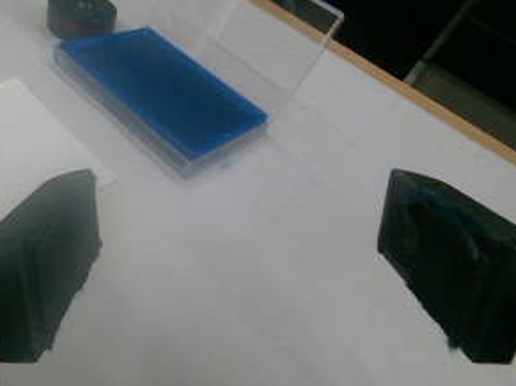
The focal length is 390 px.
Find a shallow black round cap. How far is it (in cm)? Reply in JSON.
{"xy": [80, 15], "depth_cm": 28.9}
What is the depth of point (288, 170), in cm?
26.6
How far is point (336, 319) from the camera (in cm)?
19.3
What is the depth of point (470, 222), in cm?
7.2
